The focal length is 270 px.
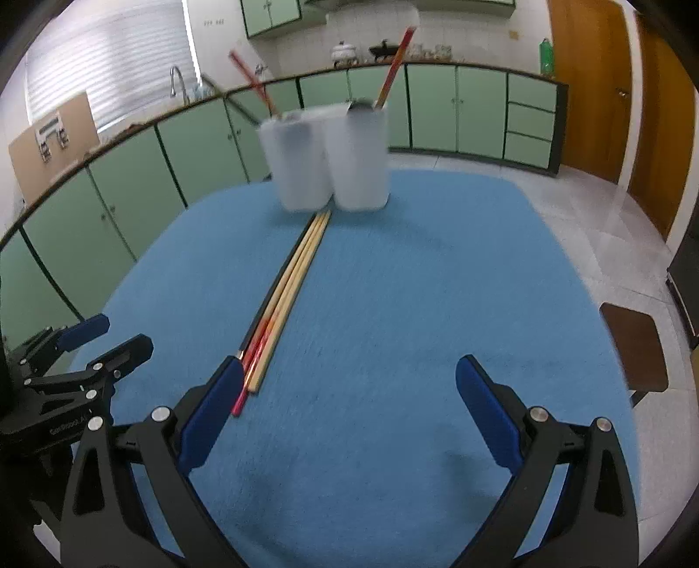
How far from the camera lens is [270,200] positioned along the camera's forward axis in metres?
0.382

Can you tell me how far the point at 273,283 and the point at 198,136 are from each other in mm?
1512

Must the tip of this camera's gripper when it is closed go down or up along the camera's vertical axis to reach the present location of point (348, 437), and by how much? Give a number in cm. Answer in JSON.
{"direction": "down", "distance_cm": 5.3}

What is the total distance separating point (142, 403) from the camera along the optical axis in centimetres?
16.1

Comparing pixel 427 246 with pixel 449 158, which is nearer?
pixel 427 246

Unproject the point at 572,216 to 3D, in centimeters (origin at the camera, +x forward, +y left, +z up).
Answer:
(112.8, -130.7, 40.7)

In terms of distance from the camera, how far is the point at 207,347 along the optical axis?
0.656ft

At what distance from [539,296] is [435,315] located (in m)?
0.101

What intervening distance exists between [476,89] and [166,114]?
1952 millimetres

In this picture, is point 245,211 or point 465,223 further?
point 245,211

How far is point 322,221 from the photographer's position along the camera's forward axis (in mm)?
302

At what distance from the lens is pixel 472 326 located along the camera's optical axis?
18.3 cm

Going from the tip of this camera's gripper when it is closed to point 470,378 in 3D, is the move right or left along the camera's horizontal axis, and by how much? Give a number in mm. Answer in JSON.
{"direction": "right", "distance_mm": 47}

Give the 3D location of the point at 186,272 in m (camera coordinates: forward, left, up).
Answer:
(0.284, 0.199, 0.016)

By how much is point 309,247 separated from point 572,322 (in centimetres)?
26.0

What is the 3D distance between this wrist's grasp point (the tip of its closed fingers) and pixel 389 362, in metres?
0.053

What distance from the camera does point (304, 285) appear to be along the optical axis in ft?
0.782

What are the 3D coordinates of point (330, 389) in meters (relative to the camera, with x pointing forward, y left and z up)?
(0.165, 0.013, -0.068)

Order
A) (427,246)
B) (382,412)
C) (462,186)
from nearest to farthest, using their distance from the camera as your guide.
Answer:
(382,412) < (427,246) < (462,186)

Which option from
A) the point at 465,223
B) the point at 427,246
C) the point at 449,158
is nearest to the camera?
the point at 427,246

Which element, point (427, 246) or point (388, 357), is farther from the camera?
point (427, 246)

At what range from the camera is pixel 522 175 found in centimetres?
153.1

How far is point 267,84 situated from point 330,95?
0.537m

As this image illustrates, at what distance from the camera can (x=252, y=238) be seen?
310mm

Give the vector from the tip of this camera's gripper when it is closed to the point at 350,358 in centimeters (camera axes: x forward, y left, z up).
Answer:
(5.1, 0.1, -1.4)

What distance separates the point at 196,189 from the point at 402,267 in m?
1.535

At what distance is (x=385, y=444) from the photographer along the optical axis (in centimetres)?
13.4
